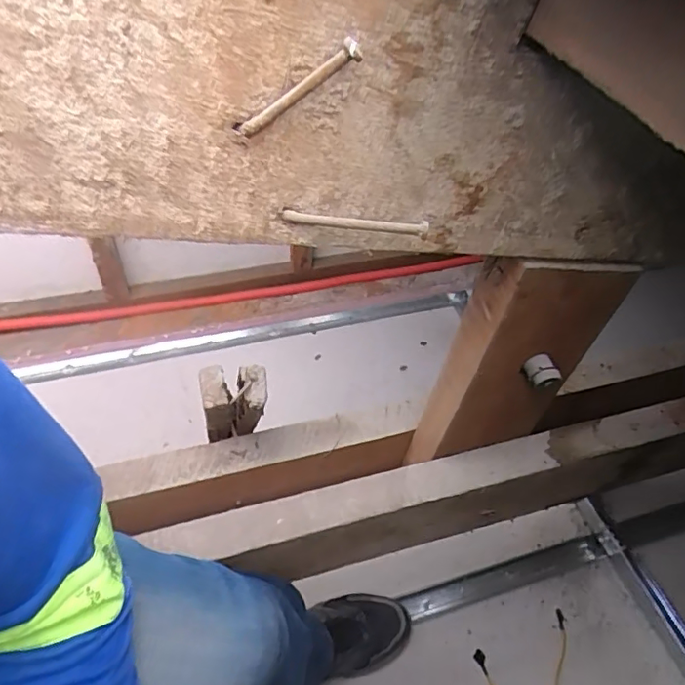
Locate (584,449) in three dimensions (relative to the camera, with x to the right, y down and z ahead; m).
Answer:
(0.265, 0.117, 0.599)

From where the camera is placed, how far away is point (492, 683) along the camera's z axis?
2.843 feet

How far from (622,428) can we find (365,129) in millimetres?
512

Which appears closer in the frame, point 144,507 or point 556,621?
point 144,507

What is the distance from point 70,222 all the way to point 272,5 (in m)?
0.129

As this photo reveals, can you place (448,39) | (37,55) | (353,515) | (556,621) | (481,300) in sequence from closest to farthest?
(37,55)
(448,39)
(481,300)
(353,515)
(556,621)

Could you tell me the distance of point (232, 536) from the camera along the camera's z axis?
0.503 m

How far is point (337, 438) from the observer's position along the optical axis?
598 mm

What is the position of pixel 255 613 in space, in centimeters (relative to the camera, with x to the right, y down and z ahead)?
(-6.4, 20.0, 40.3)

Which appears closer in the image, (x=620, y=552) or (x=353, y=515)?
(x=353, y=515)

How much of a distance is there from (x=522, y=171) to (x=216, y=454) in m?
0.414

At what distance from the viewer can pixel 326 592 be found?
2.986 ft

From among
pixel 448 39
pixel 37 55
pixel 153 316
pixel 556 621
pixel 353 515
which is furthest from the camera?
pixel 153 316

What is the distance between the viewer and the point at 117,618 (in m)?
0.308

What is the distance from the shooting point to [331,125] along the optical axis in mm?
254

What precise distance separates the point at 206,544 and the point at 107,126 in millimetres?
386

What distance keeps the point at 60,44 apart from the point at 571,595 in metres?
1.087

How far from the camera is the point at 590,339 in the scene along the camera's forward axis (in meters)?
0.475

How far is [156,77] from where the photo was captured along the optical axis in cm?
21.7

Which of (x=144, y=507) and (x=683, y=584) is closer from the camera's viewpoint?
(x=144, y=507)

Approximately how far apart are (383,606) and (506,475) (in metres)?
0.410

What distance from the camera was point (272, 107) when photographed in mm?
234

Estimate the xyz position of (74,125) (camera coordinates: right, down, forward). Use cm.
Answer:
(-10.8, -8.7, 22.1)
